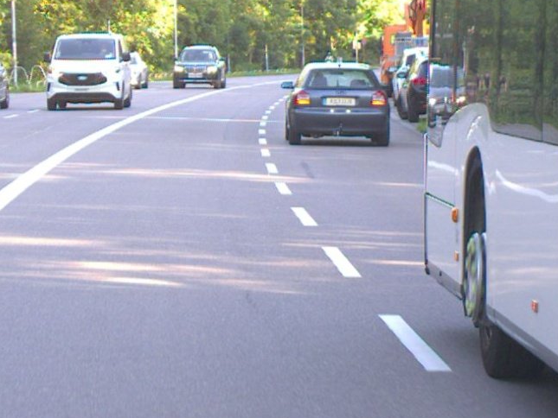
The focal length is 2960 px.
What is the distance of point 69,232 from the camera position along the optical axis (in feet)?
80.1

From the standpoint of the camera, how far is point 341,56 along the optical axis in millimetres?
49004

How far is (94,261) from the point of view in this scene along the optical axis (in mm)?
21244

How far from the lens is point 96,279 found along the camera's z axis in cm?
1961

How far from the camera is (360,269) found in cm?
2112

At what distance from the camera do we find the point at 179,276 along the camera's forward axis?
65.9 ft
